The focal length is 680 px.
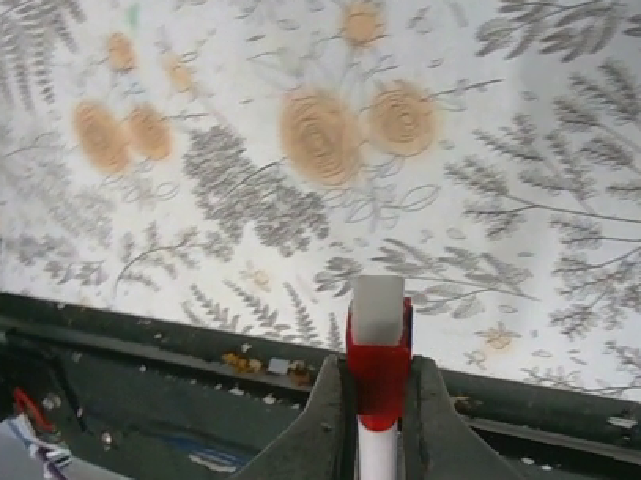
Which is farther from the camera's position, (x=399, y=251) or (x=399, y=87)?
(x=399, y=251)

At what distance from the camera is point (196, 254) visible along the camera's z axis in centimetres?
37.4

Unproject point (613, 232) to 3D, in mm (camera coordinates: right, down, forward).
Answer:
(102, -3, 228)

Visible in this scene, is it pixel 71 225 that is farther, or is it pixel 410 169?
pixel 71 225

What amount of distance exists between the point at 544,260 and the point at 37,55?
284 mm

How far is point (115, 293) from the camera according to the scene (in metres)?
0.44

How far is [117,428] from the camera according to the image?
1.707 feet

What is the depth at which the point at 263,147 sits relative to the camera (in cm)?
30.9

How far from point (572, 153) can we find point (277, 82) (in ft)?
0.41

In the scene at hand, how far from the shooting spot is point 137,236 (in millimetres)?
399

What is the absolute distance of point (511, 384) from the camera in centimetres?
29.3

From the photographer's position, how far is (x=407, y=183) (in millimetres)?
271

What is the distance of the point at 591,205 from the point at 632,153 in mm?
24

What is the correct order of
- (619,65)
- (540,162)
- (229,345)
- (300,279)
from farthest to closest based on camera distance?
(229,345), (300,279), (540,162), (619,65)

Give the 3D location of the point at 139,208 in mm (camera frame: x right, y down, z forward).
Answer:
(-98, -17, 385)

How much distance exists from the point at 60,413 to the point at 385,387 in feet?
1.68

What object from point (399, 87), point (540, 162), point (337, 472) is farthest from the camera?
point (399, 87)

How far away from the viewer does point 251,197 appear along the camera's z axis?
0.33 meters

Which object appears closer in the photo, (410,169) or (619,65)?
(619,65)

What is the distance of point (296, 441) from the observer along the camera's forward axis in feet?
0.30

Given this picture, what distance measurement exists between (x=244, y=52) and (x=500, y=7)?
0.12 meters

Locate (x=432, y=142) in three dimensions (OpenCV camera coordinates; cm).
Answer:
(4.2, -3.6, 25.6)

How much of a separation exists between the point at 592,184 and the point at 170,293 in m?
0.26
